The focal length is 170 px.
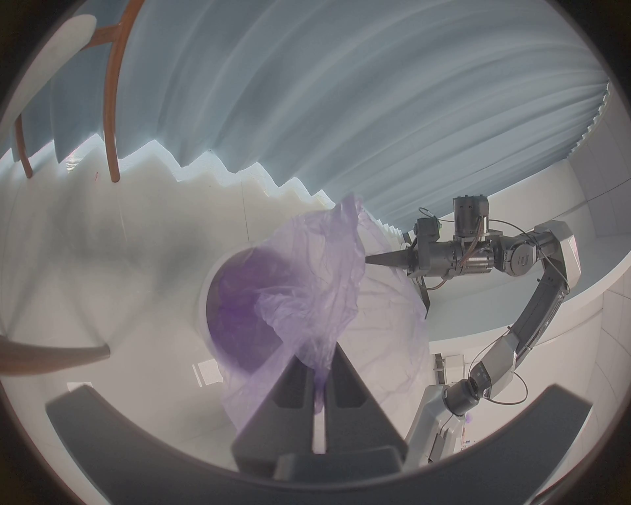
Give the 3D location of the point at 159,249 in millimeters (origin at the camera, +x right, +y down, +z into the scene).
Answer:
(-388, -8, 333)

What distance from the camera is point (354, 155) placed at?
2.140 ft

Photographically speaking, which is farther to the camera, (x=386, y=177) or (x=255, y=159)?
(x=386, y=177)

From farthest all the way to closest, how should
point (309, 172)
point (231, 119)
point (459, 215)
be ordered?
point (309, 172)
point (231, 119)
point (459, 215)

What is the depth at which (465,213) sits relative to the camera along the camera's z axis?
204 millimetres

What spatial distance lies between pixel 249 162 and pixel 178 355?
0.623 metres

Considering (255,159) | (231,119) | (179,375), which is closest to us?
(179,375)

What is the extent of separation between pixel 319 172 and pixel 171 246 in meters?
0.659

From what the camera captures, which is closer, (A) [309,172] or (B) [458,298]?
(A) [309,172]

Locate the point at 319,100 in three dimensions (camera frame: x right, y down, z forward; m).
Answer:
(0.014, -0.477, 0.420)

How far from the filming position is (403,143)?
640 millimetres

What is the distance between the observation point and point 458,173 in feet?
2.922

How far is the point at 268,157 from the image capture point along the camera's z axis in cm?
60.3

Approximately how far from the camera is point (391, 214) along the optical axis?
1423mm

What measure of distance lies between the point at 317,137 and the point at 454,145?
0.739 m

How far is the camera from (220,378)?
33.3 centimetres

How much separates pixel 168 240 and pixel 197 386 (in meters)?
0.369

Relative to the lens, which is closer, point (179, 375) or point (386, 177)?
point (179, 375)

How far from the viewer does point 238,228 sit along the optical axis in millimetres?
526

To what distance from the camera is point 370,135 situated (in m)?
0.579

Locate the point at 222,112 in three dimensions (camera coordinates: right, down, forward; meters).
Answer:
(-0.253, -0.383, 0.344)

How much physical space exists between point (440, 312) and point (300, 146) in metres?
2.117

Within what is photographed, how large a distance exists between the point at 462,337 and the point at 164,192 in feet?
6.157
